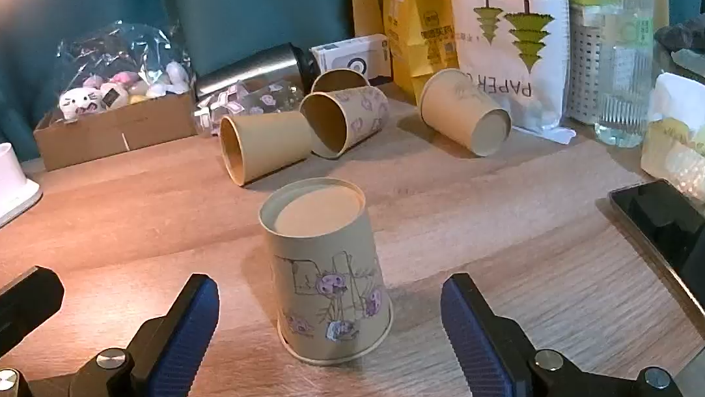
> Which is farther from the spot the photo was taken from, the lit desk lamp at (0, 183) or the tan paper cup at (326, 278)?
The lit desk lamp is the more distant one.
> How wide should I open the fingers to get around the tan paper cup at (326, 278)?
About 5 centimetres.
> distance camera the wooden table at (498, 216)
Looks like 30 centimetres.
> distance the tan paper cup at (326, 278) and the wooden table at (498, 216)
About 18 centimetres, straight-line.
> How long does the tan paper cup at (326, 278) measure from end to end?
Around 10 centimetres, longest side.
